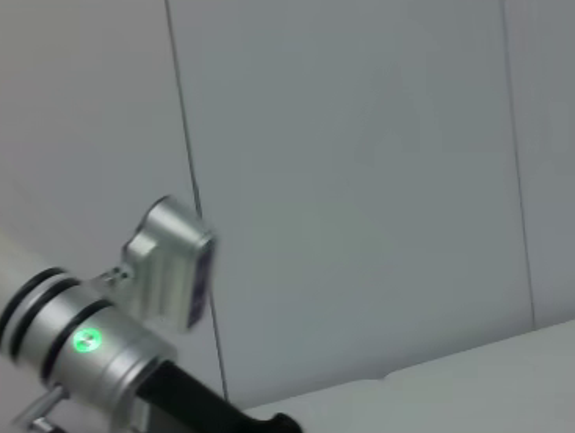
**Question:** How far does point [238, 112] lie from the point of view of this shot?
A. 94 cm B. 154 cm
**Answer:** A

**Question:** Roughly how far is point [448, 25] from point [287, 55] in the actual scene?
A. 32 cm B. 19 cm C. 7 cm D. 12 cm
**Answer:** B

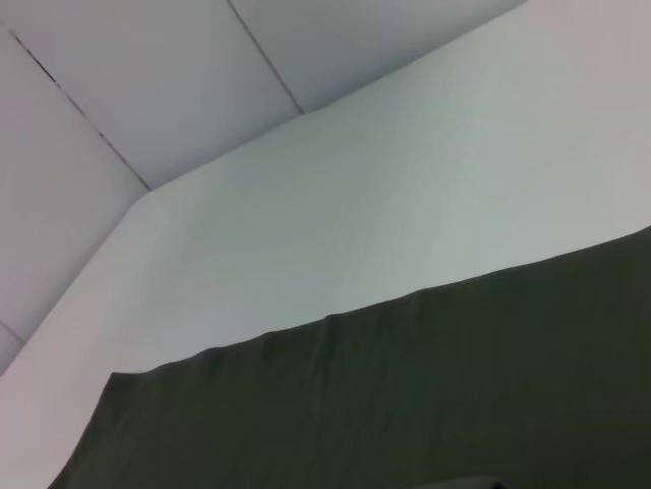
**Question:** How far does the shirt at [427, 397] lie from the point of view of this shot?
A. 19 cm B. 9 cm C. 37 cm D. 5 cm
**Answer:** C

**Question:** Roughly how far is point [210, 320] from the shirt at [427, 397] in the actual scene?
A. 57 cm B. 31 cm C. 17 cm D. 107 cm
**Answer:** B

